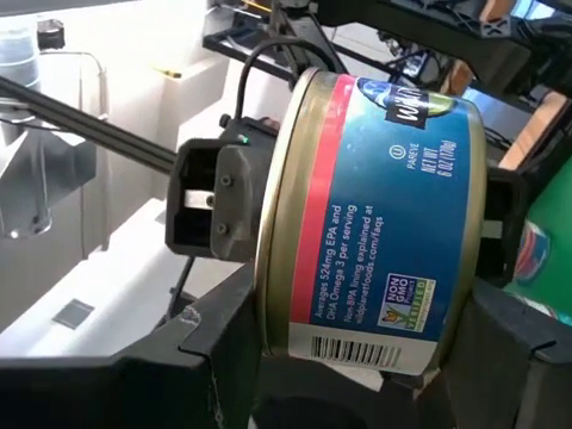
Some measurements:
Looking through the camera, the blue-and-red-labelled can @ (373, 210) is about 7.5 cm away.
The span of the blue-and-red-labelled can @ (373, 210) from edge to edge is 4.3 cm.
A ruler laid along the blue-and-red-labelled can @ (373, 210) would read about 6.5 cm.
